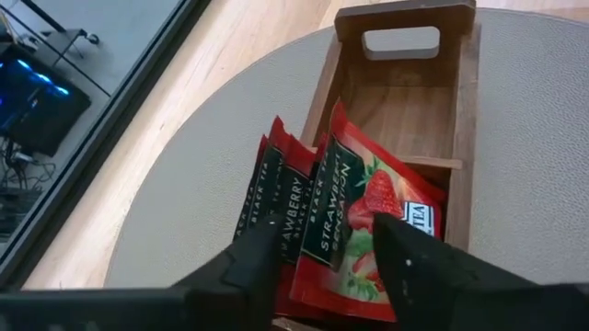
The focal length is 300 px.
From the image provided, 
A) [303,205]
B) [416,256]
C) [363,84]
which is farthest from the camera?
[363,84]

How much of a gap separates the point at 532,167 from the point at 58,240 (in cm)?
34.0

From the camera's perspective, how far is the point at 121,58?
6.829ft

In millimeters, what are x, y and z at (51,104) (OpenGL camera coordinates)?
(-1510, 398, -1819)

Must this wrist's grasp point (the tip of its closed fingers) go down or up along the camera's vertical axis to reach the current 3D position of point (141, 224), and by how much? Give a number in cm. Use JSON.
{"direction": "down", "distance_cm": 2.3}

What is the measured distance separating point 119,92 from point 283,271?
27.7cm

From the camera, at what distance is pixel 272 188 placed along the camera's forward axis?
3.91 inches

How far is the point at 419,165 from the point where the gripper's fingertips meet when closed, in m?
0.048

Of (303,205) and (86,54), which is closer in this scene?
(303,205)

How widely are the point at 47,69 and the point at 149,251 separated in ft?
7.460

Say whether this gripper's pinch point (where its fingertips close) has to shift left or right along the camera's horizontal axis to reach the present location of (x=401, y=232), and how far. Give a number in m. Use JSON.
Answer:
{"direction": "right", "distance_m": 0.020}

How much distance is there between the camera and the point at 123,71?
1.985 meters

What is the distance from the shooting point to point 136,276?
8.01 inches

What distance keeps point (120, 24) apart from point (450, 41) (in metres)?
2.837

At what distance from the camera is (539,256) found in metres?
0.135

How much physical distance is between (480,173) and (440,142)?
1.04 inches

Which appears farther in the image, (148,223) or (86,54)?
(86,54)

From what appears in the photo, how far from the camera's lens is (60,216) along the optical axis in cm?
25.1

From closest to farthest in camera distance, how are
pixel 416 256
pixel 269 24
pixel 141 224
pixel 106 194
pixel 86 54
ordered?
1. pixel 416 256
2. pixel 141 224
3. pixel 106 194
4. pixel 269 24
5. pixel 86 54

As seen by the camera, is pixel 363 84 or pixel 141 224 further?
pixel 141 224

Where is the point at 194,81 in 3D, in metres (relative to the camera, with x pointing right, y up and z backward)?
(-0.098, 0.084, -0.285)

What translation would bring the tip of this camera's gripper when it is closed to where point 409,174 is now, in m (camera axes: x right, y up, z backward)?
(0.036, 0.017, -0.012)

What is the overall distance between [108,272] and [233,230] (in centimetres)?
10.3

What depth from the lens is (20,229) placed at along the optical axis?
0.786 ft

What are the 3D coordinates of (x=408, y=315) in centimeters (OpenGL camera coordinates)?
(3.0, -3.9, -7.9)

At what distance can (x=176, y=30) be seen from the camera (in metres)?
0.320

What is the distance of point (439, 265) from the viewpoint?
0.066 metres
